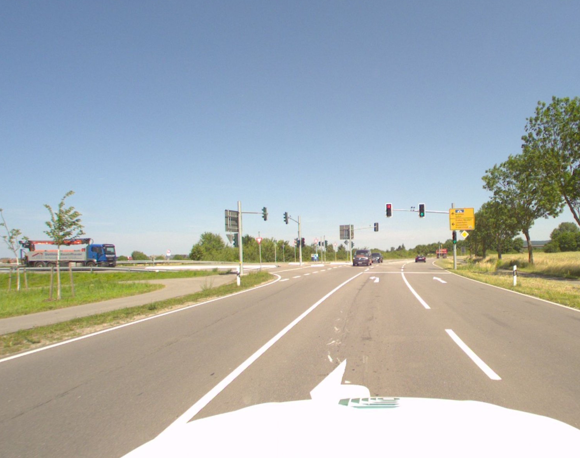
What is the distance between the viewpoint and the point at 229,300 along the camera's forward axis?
13515 mm

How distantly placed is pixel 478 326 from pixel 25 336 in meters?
9.31

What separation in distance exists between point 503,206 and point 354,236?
74.1ft

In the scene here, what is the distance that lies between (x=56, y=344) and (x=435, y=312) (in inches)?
313

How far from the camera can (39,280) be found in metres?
40.9

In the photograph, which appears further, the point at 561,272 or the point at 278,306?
the point at 561,272

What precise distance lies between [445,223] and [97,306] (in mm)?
27657

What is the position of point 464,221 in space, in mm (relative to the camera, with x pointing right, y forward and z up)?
(16137, 32469, 700)

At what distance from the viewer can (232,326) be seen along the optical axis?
8.51m

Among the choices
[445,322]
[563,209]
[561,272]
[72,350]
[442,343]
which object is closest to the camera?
[442,343]

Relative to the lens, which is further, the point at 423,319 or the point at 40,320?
the point at 40,320

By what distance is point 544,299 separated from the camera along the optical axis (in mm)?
10872

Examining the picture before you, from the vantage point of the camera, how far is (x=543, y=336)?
600cm

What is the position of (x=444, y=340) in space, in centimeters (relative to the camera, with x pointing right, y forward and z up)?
(267, 603, -190)

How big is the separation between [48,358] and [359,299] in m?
8.38

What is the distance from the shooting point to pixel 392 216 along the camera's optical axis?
34.9 meters

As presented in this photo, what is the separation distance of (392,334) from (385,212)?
2900cm

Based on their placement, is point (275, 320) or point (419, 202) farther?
point (419, 202)

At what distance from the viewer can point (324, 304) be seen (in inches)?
453

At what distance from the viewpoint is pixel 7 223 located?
26.7 metres

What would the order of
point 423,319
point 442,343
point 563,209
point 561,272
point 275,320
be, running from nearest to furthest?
point 442,343
point 423,319
point 275,320
point 561,272
point 563,209

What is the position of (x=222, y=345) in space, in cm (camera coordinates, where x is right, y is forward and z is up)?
(-109, 671, -198)

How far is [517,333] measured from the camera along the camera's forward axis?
626 cm
